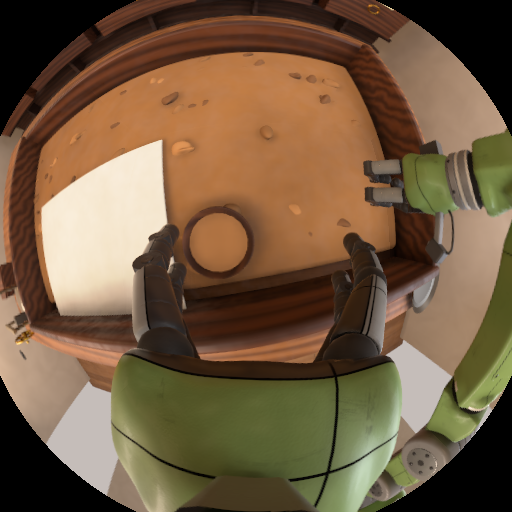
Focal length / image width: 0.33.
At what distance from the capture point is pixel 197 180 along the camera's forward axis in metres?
0.27

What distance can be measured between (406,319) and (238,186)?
242.3cm

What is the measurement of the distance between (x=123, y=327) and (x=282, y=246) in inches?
13.41

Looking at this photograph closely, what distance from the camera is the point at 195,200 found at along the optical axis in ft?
0.92

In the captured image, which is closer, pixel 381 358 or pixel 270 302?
pixel 381 358

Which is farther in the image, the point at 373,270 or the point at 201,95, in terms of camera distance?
the point at 201,95

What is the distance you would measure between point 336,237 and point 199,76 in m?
0.49

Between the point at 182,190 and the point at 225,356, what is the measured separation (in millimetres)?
417

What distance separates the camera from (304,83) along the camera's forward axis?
25.0cm

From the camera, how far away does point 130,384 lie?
0.072ft

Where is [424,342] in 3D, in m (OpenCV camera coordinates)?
(1.954, 1.003, 1.084)

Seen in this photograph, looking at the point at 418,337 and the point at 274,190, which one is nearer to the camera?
the point at 274,190

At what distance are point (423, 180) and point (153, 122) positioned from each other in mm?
458

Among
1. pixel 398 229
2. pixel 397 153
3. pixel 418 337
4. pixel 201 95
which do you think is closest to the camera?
pixel 201 95

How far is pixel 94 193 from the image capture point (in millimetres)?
234

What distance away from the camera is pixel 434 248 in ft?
0.36

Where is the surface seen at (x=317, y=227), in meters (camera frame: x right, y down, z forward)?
(0.119, -0.055, 0.312)

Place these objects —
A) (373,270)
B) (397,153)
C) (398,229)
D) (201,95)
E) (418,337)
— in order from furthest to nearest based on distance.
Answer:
(418,337)
(398,229)
(397,153)
(201,95)
(373,270)

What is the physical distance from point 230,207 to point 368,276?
0.25m

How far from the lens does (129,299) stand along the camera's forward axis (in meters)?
0.28

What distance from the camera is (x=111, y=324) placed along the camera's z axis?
0.24 m

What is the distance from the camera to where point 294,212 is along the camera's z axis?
30.2cm

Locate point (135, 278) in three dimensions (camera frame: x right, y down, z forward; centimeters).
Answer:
(-5.4, 1.0, 6.3)
